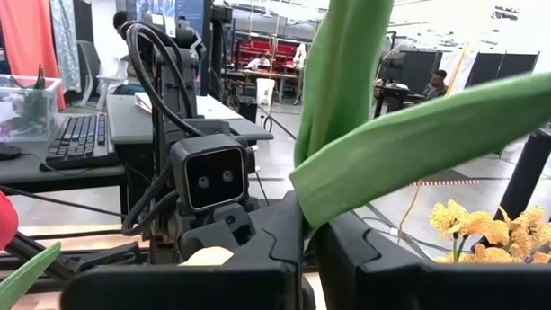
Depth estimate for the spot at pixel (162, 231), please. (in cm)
Estimated at 32.0 cm.
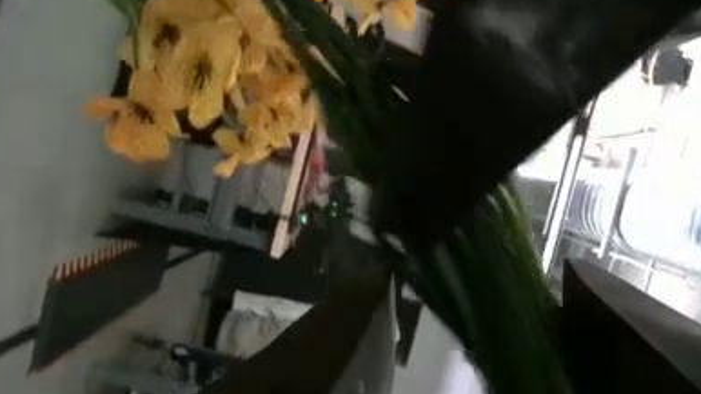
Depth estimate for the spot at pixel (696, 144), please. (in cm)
Estimated at 285.0 cm.
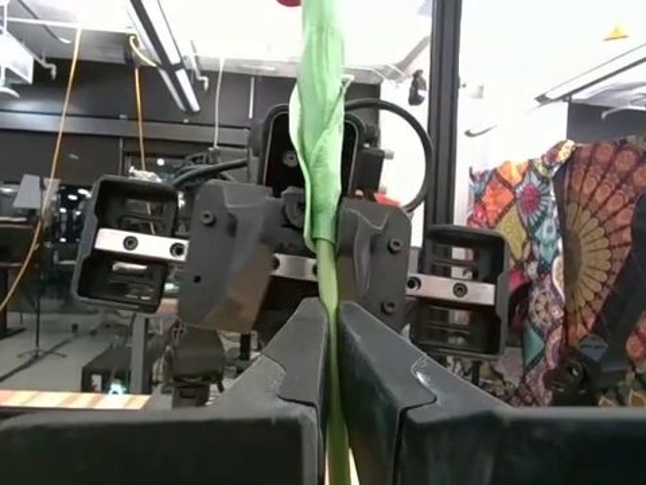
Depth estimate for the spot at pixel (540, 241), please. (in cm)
Estimated at 273.0 cm.
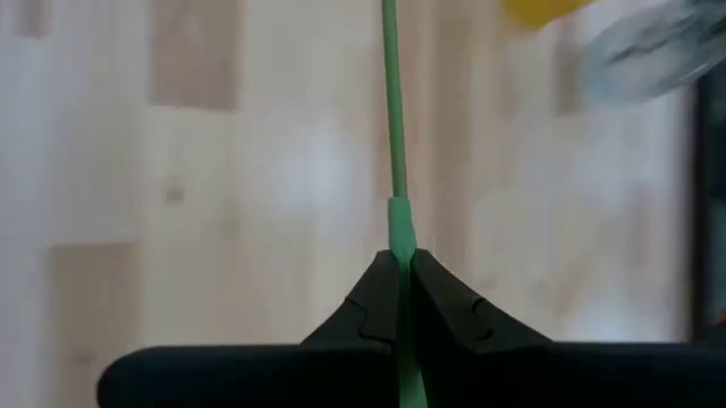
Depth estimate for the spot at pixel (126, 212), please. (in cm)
Estimated at 19.2 cm.
